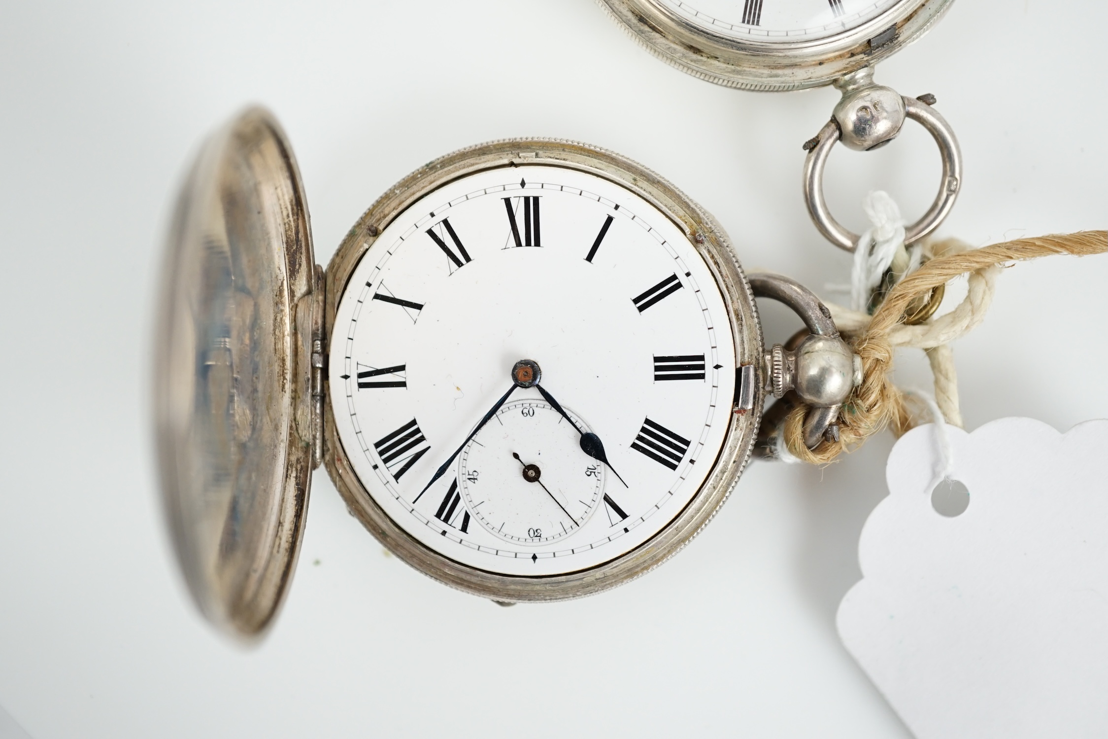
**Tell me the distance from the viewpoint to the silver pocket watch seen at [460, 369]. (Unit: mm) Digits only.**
106

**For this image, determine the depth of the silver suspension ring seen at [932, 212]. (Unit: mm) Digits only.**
112

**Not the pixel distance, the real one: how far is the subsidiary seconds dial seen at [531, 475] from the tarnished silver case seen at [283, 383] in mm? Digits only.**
28

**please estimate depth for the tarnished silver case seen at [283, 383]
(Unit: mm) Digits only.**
101

